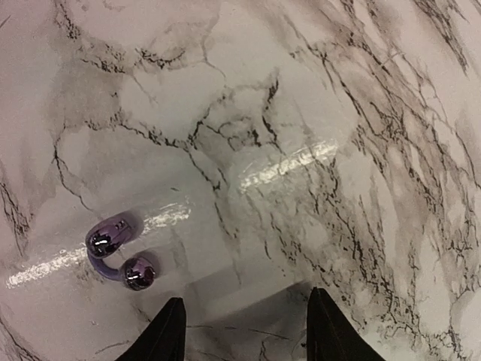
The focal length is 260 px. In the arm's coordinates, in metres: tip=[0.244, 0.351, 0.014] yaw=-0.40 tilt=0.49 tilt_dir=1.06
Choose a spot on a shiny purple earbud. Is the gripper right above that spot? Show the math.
Shiny purple earbud: at (116, 231)
Spot straight below the gripper: (236, 305)
Offset right in the picture ≈ -0.045 m
Offset up in the picture ≈ 0.032 m
Picture right, in the arm's axes = (cos(yaw), sin(yaw)) = (cos(-0.40), sin(-0.40)) = (0.921, -0.389)
Picture up, in the arm's axes = (-sin(yaw), cos(yaw)) = (0.389, 0.921)
Move = offset right * picture right + offset up * picture up = -0.045 * (0.921, -0.389) + 0.032 * (0.389, 0.921) = (-0.029, 0.047) m
Goal = tip + move = (0.244, 0.351) + (-0.029, 0.047) = (0.215, 0.398) m
Length of the move = sqrt((-0.029)^2 + 0.047^2) = 0.055 m
Lined up (within 0.02 m)? 0.055 >= 0.02, so no
